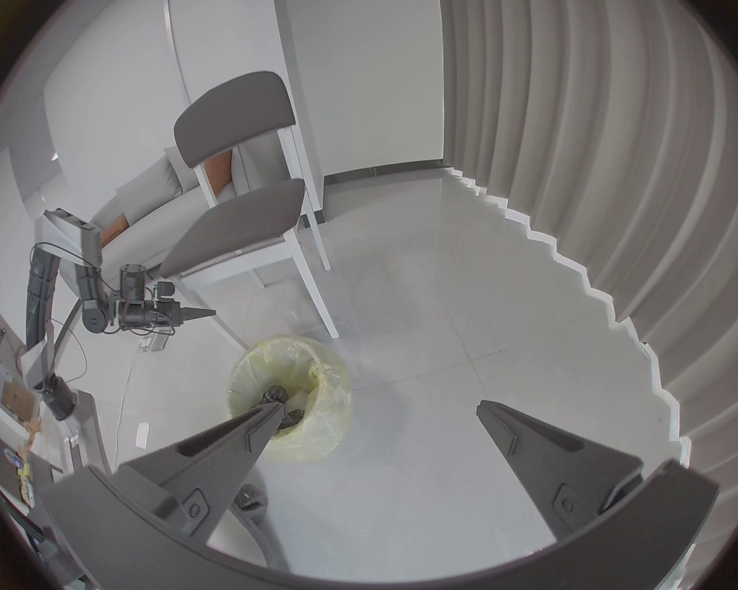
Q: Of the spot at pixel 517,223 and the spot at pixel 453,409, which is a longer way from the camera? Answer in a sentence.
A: That's the spot at pixel 517,223.
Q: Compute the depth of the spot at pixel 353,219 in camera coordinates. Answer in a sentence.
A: The depth is 1.291 meters.
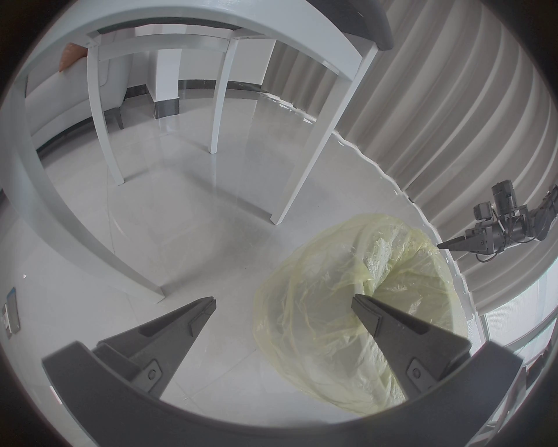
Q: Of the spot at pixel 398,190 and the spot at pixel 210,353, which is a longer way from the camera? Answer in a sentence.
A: That's the spot at pixel 398,190.
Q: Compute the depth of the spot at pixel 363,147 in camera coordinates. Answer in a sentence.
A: The depth is 1.073 meters.
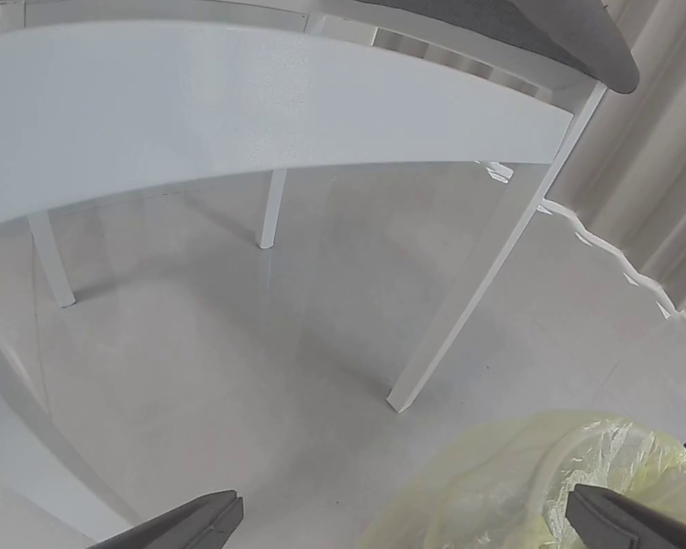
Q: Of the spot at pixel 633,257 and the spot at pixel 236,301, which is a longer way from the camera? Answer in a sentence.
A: That's the spot at pixel 633,257.
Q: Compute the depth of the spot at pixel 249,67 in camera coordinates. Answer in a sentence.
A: The depth is 0.081 meters.
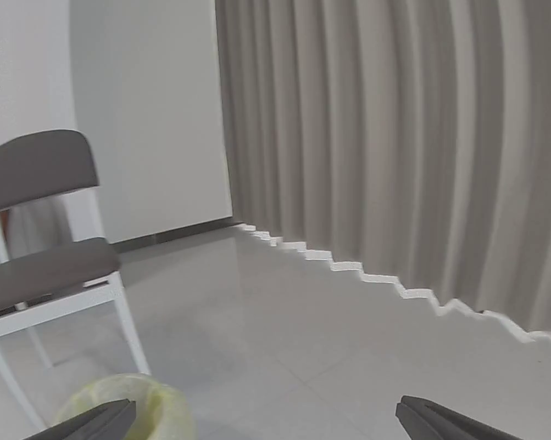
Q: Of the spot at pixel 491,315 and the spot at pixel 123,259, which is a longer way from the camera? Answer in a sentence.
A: That's the spot at pixel 123,259.
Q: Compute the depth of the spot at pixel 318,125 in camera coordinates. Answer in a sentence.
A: The depth is 1.573 meters.
